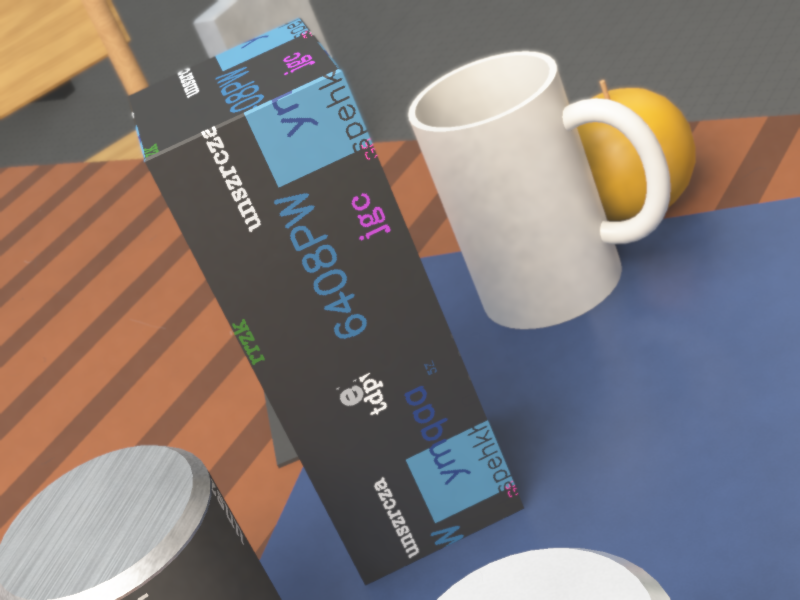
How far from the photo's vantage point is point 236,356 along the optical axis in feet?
2.254

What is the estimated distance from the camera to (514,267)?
1.948 feet

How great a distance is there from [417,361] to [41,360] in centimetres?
35.8

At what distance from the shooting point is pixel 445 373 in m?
0.477

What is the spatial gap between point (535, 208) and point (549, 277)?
35 millimetres

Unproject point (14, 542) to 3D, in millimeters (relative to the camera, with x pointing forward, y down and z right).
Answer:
(416, 75, -120)

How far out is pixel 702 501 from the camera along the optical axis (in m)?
0.483

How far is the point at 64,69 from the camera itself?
1.630 metres

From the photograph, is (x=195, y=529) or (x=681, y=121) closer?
(x=195, y=529)

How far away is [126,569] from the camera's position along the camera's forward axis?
1.262 feet

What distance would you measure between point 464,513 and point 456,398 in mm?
51

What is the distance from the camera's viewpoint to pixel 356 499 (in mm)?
490

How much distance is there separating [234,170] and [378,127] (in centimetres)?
222.5

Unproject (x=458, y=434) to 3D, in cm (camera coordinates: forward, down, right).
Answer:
(49.0, 4.9, 2.1)

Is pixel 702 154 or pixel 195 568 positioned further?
pixel 702 154

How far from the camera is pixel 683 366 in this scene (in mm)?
550

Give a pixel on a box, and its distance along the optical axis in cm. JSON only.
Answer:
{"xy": [326, 294], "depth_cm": 45.1}

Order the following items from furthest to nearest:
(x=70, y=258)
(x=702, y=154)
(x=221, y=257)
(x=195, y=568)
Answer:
(x=70, y=258) → (x=702, y=154) → (x=221, y=257) → (x=195, y=568)
